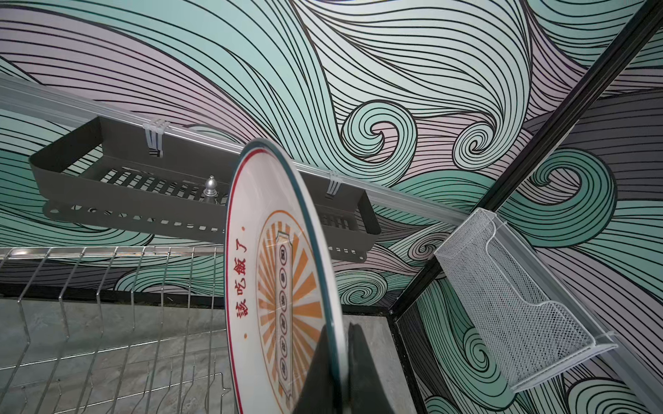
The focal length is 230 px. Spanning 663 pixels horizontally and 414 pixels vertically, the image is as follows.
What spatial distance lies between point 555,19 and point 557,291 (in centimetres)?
41.4

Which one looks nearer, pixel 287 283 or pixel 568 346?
pixel 287 283

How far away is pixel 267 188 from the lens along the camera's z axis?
15.5cm

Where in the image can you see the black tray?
(125, 186)

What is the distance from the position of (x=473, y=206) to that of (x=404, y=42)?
15.76 inches

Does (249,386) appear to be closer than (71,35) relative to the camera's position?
Yes

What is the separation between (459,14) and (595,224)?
0.399 meters

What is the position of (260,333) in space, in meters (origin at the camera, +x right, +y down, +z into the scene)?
(-0.062, 0.094, 0.179)

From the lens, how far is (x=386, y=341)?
26.32 inches

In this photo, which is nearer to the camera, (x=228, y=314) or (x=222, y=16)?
(x=228, y=314)

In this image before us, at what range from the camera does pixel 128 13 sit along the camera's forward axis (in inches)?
11.02

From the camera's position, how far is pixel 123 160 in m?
0.336

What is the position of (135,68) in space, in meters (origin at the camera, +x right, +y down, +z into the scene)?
(-0.274, -0.169, 0.310)

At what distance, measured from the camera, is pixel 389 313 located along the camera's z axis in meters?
0.755

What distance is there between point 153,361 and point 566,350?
691 mm

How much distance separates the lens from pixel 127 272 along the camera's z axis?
502mm

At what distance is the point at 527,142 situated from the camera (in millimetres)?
493

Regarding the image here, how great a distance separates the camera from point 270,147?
0.368 feet

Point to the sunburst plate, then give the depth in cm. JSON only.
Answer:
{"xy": [283, 273], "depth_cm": 14.7}
